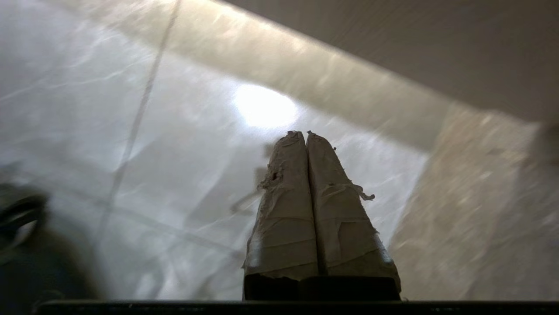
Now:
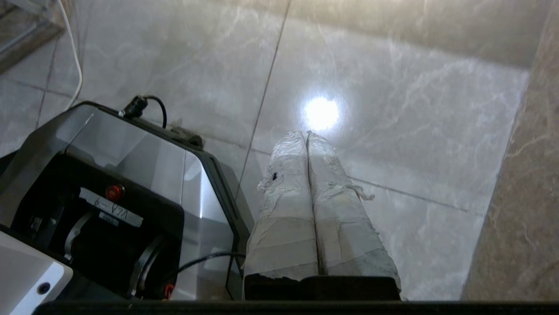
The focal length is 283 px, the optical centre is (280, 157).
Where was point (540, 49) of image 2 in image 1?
[442, 134]
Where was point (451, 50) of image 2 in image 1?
[354, 119]
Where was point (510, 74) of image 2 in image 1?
[410, 155]
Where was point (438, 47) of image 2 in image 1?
[340, 113]
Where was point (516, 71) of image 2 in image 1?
[416, 154]
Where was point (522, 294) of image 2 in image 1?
out of view
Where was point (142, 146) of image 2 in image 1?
out of view
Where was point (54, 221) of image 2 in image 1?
out of view
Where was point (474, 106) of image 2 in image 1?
[368, 185]
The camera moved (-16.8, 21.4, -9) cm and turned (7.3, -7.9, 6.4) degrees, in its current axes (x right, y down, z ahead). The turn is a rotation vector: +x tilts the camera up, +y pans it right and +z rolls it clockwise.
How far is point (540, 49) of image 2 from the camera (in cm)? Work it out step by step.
In image 1: (442, 134)
Lens distortion: small
Corrected for the turn = (442, 134) rotated by (-7.3, 7.9, -6.4) degrees = (495, 148)
Parallax in y = 148 − 49 = 99 px
Pixels from centre = 148 − 157 = -9 px
Depth = (focal length × move down − pixels from centre × move ahead) ÷ parallax = (283 × 21.4 − (-9) × (-9)) ÷ 99 = (6056.2 − 81) ÷ 99 = 5975.2 ÷ 99 = 60.4 cm
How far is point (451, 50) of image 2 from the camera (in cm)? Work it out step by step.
In image 1: (354, 119)
Lens distortion: small
Corrected for the turn = (354, 119) rotated by (-7.3, 7.9, -6.4) degrees = (393, 144)
Parallax in y = 144 − 50 = 94 px
Pixels from centre = 144 − 157 = -13 px
Depth = (focal length × move down − pixels from centre × move ahead) ÷ parallax = (283 × 21.4 − (-13) × (-9)) ÷ 94 = (6056.2 − 117) ÷ 94 = 5939.2 ÷ 94 = 63.2 cm
